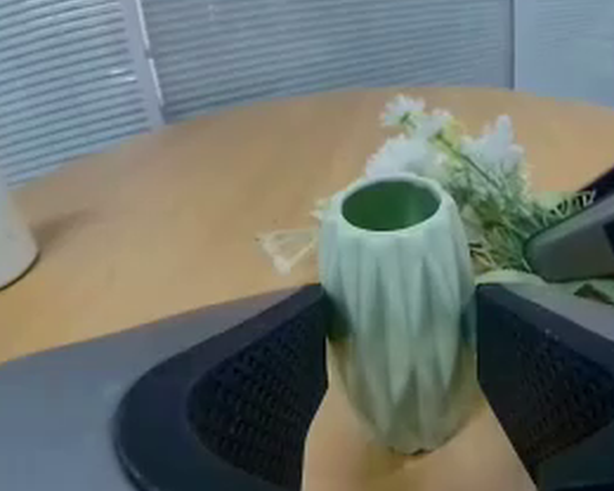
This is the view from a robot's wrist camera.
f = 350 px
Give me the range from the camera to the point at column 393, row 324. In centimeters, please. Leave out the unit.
10.6
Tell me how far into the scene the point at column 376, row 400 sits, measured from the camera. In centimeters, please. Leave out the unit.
12.3
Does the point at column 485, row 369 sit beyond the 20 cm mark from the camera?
nope
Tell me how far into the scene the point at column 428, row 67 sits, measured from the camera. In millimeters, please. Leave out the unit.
870
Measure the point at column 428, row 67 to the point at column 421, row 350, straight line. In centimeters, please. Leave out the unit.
97.1
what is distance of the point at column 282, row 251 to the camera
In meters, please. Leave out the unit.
0.303
